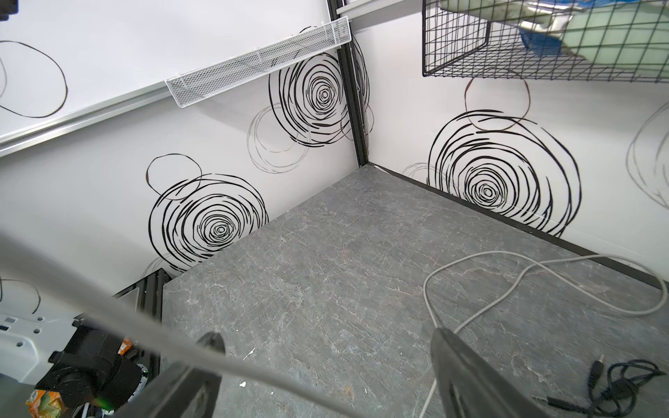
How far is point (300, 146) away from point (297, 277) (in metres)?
0.41

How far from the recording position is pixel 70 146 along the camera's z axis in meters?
0.50

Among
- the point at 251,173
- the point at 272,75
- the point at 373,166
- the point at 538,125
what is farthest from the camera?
the point at 373,166

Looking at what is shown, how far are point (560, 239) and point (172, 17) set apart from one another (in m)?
0.90

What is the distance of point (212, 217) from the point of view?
69.5 cm

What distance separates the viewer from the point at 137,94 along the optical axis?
1.626ft

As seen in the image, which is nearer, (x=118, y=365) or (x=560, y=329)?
(x=560, y=329)

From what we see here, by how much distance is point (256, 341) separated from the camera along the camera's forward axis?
0.43m

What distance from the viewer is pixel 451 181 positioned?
0.62m

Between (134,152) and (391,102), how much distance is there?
0.68m

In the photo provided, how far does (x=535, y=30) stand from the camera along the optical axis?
221 millimetres

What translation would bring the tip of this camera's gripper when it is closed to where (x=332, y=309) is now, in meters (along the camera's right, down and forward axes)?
(0.012, 0.128, 0.345)

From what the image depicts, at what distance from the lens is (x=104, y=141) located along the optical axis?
51.9cm

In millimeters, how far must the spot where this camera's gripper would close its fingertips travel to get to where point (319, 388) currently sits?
324

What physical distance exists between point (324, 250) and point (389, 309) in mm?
201

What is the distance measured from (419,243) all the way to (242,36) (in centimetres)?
62.3

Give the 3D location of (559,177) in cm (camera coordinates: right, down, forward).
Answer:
(41.8, -5.1, 42.0)

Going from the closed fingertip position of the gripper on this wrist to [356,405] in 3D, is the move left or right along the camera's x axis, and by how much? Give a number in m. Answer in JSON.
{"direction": "right", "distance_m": 0.042}

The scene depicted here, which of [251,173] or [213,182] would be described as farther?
[251,173]

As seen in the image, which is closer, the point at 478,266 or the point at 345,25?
the point at 478,266

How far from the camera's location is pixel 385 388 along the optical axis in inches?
12.89

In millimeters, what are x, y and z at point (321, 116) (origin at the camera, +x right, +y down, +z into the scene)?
(-18, -277, 757)

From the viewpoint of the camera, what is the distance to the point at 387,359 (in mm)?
353

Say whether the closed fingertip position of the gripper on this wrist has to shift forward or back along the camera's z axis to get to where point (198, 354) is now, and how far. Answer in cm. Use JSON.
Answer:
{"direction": "back", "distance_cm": 1.8}

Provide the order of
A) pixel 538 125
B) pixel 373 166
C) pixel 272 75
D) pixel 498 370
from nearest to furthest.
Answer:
pixel 498 370
pixel 538 125
pixel 272 75
pixel 373 166

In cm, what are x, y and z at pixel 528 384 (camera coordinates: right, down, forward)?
(25.2, 20.7, 29.2)

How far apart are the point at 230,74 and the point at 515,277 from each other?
690 mm
